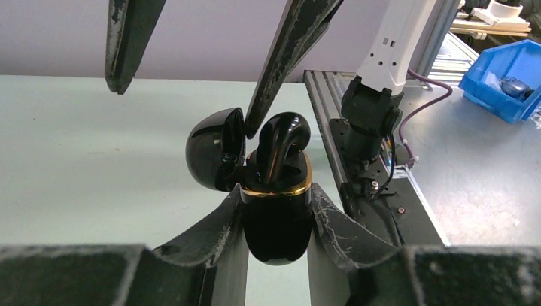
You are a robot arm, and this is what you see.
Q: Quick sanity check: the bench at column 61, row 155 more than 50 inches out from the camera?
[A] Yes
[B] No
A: [B]
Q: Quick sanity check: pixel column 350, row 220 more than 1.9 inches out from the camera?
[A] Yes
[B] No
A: [A]
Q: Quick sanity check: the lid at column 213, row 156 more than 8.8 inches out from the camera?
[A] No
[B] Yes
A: [A]
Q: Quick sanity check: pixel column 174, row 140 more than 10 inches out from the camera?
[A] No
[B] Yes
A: [B]
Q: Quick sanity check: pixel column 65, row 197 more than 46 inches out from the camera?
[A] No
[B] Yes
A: [A]
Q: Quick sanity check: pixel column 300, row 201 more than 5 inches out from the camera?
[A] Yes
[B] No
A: [B]
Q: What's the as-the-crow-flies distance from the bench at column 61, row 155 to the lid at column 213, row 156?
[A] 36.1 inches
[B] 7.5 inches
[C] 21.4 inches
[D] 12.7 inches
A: [C]
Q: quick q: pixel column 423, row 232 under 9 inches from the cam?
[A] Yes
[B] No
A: [B]
